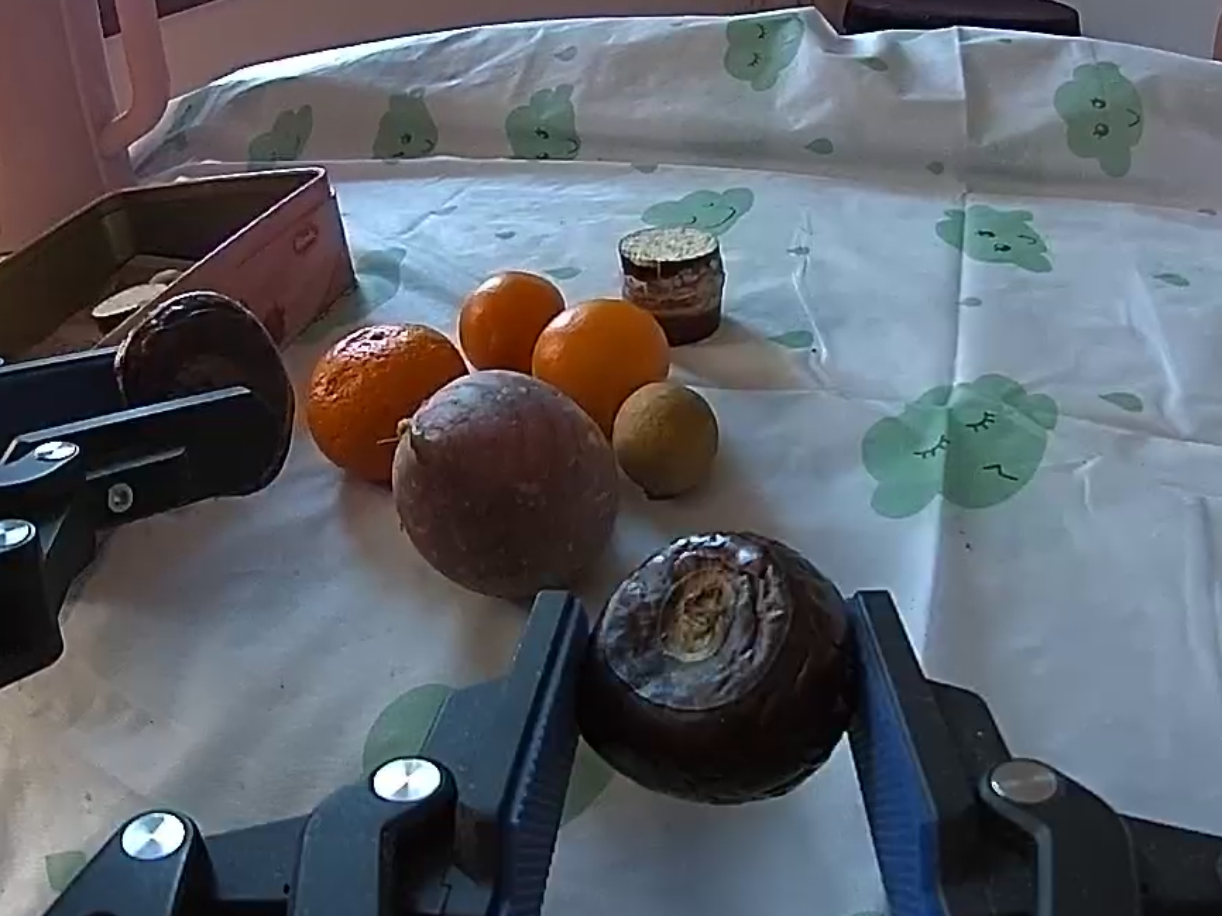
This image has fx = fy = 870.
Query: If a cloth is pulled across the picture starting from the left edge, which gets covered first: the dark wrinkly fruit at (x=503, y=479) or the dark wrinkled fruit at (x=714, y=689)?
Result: the dark wrinkly fruit
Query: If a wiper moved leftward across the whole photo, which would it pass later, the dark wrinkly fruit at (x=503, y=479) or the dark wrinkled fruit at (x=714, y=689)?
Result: the dark wrinkly fruit
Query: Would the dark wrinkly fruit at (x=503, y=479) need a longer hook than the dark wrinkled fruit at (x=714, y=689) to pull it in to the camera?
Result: yes
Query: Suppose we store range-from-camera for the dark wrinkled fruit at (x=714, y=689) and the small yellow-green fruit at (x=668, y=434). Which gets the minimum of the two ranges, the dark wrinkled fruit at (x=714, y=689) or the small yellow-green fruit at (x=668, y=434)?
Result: the dark wrinkled fruit
